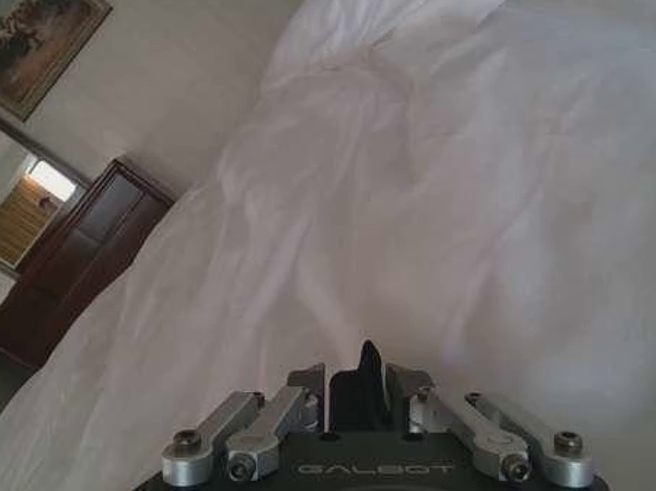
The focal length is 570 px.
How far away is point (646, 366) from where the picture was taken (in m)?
0.14

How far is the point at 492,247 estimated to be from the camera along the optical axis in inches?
8.36

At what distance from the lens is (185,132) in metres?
3.35

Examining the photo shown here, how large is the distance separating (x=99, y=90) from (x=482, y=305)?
133.61 inches

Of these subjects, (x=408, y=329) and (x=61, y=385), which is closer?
(x=408, y=329)

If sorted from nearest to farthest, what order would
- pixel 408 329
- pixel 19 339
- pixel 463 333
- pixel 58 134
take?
1. pixel 463 333
2. pixel 408 329
3. pixel 19 339
4. pixel 58 134

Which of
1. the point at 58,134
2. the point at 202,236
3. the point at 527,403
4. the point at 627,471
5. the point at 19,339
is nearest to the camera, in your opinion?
the point at 627,471

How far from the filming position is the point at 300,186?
0.51 meters

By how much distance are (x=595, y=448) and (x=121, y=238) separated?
3.00 meters

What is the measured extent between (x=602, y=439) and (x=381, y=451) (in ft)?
0.19

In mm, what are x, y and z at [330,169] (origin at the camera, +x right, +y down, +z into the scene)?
(2, -62, 468)

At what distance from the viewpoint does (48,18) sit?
3.06 meters

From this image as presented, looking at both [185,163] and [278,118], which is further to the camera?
[185,163]

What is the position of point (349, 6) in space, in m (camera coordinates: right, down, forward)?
(0.032, -0.345, 0.824)

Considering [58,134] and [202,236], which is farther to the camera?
[58,134]

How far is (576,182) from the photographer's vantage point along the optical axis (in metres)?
0.20

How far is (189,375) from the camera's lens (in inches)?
17.41

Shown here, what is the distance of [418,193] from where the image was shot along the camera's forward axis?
277 mm

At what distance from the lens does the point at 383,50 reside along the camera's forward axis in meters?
0.67

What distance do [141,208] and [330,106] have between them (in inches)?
97.68

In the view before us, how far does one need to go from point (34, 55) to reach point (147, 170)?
836 mm

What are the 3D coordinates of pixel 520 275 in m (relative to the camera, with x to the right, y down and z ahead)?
(0.066, 0.010, 0.194)

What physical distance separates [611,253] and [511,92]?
119mm
